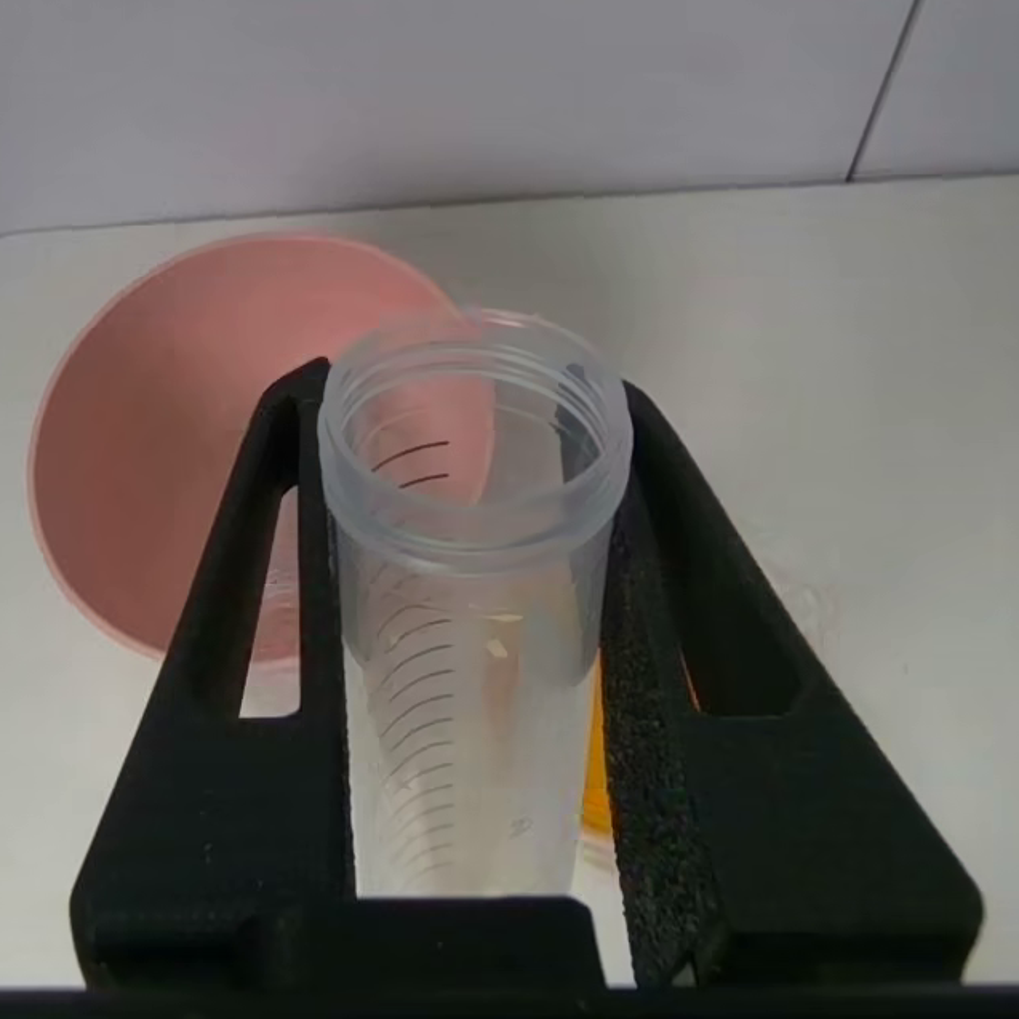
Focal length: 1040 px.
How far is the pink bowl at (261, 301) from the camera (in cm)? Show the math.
Actual size ≈ 14.3 cm
Opposite edges: (54, 573), (333, 237)
Apparent size = sqrt((333 - 54)^2 + (573 - 237)^2) = 437 px
Distance = focal length * actual size / apparent size = 1040 * 14.3 / 437 = 34.0 cm
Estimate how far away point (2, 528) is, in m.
0.416
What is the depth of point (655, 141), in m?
0.397
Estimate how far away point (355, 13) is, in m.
0.345
